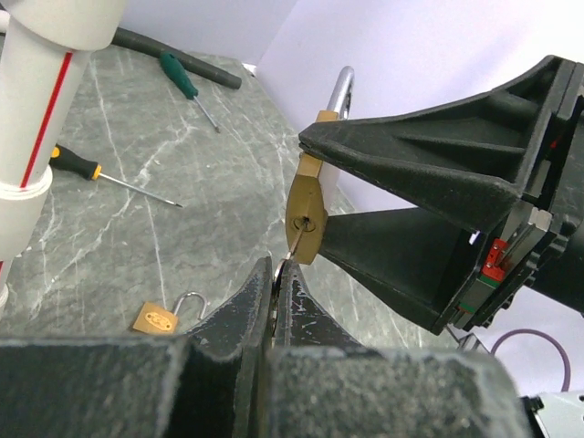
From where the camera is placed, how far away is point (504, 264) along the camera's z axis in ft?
0.472

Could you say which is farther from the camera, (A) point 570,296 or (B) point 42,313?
(B) point 42,313

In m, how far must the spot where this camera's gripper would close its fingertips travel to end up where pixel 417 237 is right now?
0.087

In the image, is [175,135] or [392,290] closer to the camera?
[392,290]

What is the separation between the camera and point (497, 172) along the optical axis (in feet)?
0.459

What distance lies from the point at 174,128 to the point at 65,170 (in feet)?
0.610

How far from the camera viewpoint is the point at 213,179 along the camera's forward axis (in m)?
0.554

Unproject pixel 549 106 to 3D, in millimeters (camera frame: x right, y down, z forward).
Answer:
(98, -43, 146)

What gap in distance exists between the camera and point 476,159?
0.468 feet

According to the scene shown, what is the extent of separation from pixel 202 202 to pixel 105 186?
0.118 m

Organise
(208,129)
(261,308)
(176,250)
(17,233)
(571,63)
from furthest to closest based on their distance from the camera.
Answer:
1. (208,129)
2. (176,250)
3. (17,233)
4. (571,63)
5. (261,308)

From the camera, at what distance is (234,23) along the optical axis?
0.750 metres

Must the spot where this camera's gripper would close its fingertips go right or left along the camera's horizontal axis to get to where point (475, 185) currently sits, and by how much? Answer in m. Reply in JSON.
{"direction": "right", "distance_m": 0.062}

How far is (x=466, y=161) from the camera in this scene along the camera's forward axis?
5.72 inches

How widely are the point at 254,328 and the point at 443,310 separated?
123 mm

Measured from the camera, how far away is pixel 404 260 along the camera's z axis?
0.193 m

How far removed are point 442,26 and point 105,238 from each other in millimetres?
602

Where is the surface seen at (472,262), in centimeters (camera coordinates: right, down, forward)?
(7.5, 1.8, 16.1)

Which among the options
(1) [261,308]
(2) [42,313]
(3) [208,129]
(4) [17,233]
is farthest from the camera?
(3) [208,129]

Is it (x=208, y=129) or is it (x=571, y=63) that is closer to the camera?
(x=571, y=63)

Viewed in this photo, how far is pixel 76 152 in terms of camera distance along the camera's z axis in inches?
17.47

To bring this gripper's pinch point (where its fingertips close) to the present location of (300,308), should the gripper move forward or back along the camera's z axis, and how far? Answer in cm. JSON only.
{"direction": "back", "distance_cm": 5.5}

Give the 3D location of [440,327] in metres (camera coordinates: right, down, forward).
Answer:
(0.070, 0.051, 0.184)

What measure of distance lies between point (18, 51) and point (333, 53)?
712 millimetres

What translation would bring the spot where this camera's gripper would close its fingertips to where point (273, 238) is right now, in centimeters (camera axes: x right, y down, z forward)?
(-2.2, 0.9, 40.1)

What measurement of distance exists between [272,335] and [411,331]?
1.915 feet

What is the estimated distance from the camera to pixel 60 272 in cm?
35.4
